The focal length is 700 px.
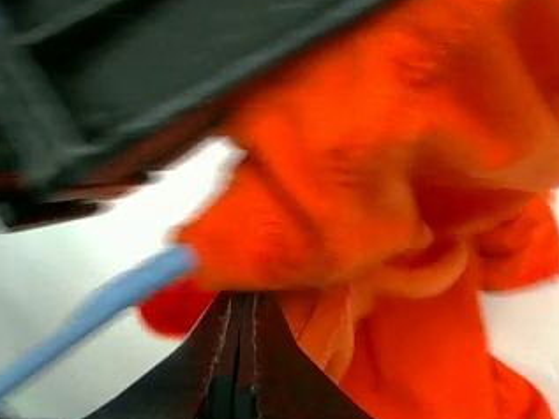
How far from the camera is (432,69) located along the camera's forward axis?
129mm

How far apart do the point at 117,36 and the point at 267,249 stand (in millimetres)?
47

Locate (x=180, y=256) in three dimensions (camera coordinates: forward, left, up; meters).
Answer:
(0.133, 0.019, -0.009)

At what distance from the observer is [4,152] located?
0.377 feet

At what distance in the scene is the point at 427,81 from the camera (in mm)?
130

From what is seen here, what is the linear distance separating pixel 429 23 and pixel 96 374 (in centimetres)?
39.0

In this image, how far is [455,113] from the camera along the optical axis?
0.450 ft

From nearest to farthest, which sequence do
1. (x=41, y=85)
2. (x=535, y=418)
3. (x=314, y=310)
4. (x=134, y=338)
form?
(x=41, y=85) → (x=314, y=310) → (x=535, y=418) → (x=134, y=338)

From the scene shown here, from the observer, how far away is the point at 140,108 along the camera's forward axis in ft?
0.396

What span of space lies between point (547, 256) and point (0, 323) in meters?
0.367

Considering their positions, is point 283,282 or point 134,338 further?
point 134,338

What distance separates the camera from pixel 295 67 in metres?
0.127

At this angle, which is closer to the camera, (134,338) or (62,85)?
(62,85)

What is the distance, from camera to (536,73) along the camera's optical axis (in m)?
0.142

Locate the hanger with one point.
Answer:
[64, 331]

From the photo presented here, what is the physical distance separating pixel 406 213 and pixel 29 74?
7.9 cm

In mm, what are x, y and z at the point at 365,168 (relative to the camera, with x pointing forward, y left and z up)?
(128, -16, 8)

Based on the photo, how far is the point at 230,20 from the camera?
123 millimetres
